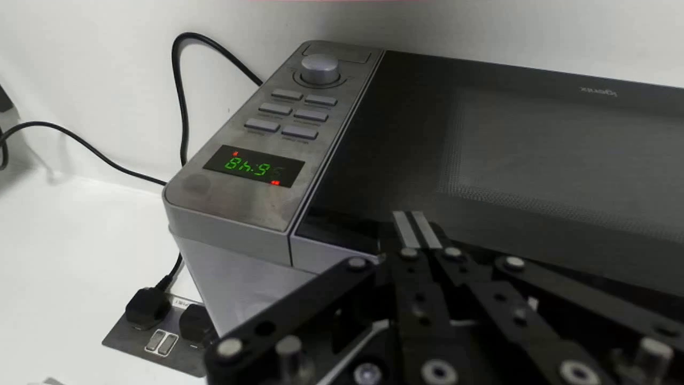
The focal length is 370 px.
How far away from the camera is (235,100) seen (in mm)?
458

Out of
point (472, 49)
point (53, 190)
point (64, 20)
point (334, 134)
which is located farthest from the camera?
point (53, 190)

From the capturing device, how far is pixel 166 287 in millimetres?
521

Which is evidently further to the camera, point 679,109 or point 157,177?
point 157,177

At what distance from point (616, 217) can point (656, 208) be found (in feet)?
0.084

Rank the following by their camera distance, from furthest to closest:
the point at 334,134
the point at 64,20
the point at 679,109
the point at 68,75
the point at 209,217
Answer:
the point at 68,75 → the point at 64,20 → the point at 679,109 → the point at 334,134 → the point at 209,217

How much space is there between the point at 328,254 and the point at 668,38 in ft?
1.078

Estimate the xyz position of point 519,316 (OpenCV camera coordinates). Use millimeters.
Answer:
(44, 30, 88)

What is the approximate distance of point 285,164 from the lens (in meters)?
0.217

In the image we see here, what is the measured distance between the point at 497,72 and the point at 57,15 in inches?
20.13

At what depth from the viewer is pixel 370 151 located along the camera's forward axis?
22.9 centimetres

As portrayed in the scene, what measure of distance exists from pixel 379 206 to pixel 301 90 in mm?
133

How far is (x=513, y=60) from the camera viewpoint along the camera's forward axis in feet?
1.096

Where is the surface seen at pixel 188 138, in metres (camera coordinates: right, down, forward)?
(-0.213, -0.077, 0.525)

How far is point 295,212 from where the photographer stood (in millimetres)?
189

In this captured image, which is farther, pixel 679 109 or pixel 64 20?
pixel 64 20

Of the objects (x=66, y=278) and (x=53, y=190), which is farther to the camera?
(x=53, y=190)

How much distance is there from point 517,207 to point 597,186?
0.173 feet

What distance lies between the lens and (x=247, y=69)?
0.420 metres

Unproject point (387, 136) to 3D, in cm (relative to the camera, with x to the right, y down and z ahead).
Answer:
(3.3, -3.6, 24.1)

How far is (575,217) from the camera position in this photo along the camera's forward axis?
193 mm

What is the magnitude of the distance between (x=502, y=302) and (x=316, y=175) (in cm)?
13.4

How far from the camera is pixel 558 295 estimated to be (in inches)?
3.99
